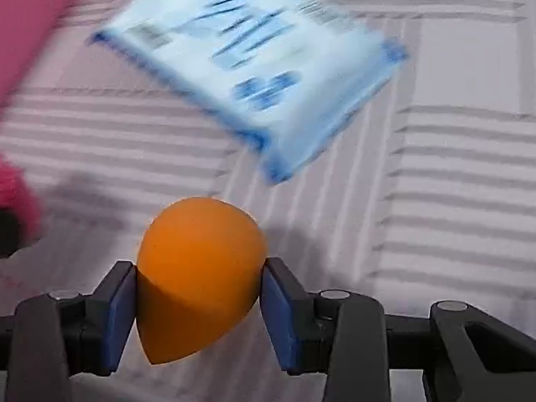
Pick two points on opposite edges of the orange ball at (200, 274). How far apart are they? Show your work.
Physical span ≈ 4.2 cm
Endpoints: (200, 349), (202, 197)
Span in pixels = √((202 − 200)² + (349 − 197)²) = 152 px
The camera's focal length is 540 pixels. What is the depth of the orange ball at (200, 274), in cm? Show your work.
Distance from the camera = focal length × physical span ÷ span in pixels = 540 × 4.2 ÷ 152 = 14.9 cm
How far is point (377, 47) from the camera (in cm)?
22.4
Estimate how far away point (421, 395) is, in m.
0.142
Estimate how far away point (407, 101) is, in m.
0.216
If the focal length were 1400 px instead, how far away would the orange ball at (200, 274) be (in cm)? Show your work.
Distance from the camera = focal length × physical span ÷ span in pixels = 1400 × 4.2 ÷ 152 = 38.7 cm
